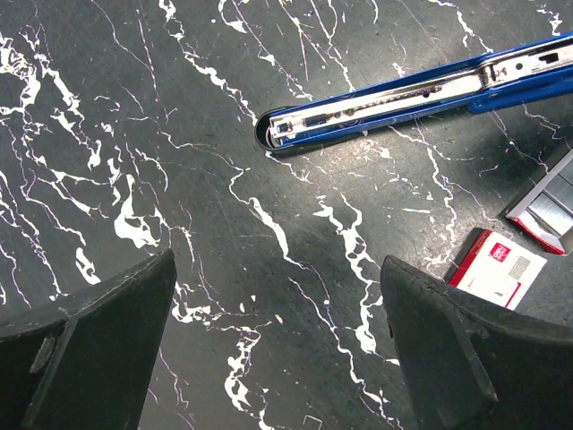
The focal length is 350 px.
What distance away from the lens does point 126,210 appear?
0.272 m

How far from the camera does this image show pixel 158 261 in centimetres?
13.0

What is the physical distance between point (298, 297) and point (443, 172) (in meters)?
0.132

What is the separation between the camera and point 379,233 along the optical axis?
243 millimetres

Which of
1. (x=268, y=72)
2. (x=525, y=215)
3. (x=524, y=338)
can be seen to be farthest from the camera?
(x=268, y=72)

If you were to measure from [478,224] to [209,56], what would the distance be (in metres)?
0.222

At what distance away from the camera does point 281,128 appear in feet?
0.735

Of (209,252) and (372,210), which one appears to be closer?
(372,210)

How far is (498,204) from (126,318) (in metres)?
0.231

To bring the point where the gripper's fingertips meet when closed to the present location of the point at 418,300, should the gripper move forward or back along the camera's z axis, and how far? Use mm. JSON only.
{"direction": "back", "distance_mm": 43}

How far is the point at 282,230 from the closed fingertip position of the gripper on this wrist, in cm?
10.5

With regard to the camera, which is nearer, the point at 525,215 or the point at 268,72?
the point at 525,215

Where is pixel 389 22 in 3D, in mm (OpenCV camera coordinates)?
(74, -131, 234)

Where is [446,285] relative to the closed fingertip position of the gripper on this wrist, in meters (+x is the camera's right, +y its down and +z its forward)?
(0.052, 0.002, -0.044)

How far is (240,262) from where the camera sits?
0.260 meters

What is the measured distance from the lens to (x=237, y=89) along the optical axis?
253 millimetres

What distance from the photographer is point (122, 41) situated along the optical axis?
10.43 inches

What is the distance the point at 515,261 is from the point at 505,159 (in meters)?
0.066

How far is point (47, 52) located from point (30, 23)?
0.027 metres

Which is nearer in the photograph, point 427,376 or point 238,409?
point 427,376

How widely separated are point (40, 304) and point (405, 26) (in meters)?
0.351

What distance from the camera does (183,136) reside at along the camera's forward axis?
0.858 ft

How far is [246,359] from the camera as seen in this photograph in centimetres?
26.3

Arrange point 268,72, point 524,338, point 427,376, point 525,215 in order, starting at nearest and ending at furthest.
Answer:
point 524,338, point 427,376, point 525,215, point 268,72

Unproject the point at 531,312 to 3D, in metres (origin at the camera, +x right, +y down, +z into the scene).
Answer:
(0.166, 0.063, 0.230)

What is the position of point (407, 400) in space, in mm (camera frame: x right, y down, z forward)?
(91, 130, 247)

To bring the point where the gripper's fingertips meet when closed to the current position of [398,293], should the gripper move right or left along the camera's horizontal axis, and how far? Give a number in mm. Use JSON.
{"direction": "right", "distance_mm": 44}
